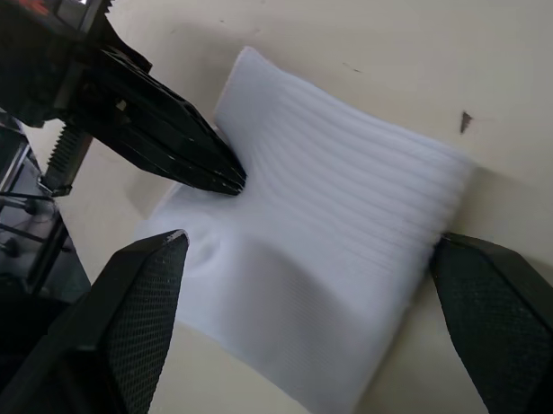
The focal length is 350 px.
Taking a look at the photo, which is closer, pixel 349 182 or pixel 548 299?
pixel 548 299

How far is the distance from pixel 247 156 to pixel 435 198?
7.6 cm

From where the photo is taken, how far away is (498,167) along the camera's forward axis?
0.310ft

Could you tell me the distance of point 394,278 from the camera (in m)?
0.10

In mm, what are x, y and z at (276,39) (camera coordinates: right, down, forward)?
(0, -79, 163)

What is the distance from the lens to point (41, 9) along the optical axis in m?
0.11

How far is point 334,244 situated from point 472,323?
0.144ft

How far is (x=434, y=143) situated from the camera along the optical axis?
102 millimetres

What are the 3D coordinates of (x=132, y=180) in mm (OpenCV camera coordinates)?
(-84, -15, 206)

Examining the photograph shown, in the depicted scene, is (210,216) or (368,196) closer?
(368,196)

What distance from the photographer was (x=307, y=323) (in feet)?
0.35

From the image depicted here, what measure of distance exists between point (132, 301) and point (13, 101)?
10.1cm

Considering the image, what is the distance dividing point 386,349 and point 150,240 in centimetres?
6.9

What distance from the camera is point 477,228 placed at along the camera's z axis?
0.09 metres

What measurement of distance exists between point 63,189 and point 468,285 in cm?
17.6

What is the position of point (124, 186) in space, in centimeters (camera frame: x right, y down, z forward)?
(-9.1, -1.2, 21.0)

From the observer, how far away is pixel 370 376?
9.6cm

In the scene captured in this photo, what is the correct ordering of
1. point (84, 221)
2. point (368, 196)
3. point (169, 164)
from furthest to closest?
point (84, 221) > point (169, 164) > point (368, 196)

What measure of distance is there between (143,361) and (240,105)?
11.0 centimetres

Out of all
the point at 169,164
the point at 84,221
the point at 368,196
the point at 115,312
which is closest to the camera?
the point at 115,312

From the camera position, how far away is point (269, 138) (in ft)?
0.46

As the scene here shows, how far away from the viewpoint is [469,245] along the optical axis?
0.262 ft
